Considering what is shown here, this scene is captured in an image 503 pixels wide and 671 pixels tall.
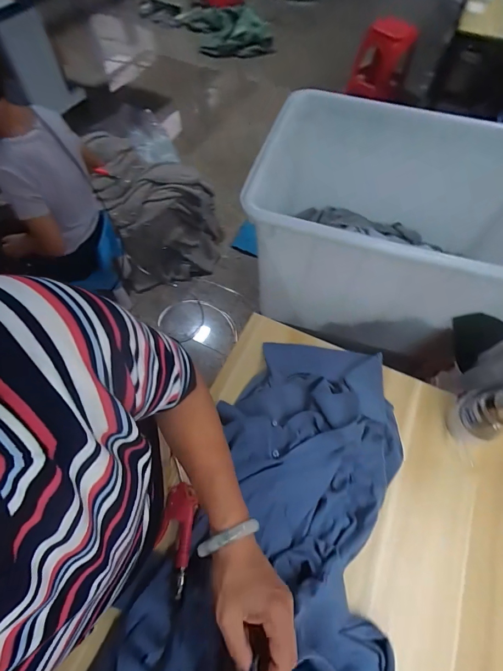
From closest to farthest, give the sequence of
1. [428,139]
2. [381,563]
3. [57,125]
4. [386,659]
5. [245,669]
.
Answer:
1. [245,669]
2. [386,659]
3. [381,563]
4. [57,125]
5. [428,139]

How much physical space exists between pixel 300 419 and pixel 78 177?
1090 millimetres

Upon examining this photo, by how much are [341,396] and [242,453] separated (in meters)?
0.223

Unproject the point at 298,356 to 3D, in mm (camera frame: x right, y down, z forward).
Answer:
(105, 46, 746)

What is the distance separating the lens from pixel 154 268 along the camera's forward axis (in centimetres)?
164.0

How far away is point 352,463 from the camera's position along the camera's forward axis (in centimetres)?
62.8

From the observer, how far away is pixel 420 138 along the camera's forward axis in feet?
4.418

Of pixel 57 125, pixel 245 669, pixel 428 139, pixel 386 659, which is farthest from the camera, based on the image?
pixel 428 139

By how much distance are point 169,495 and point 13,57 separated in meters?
2.340

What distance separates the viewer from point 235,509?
36.5 cm

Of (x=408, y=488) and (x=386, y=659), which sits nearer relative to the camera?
(x=386, y=659)

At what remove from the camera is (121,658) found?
1.551 ft

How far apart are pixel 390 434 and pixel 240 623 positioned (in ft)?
1.503

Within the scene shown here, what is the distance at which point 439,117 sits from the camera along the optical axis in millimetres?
1270

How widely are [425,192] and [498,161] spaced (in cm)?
28.0

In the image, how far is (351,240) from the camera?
0.889 m

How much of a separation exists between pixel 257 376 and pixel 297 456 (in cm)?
18.7

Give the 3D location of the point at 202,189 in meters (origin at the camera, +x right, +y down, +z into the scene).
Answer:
(-0.243, -0.720, 1.668)

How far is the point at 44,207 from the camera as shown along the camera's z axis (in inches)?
39.65

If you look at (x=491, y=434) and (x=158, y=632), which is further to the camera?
(x=491, y=434)

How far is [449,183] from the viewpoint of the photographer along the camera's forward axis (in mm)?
1424

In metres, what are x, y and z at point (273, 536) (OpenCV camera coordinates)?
(0.035, 0.322, 0.540)

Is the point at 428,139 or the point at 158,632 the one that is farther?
the point at 428,139
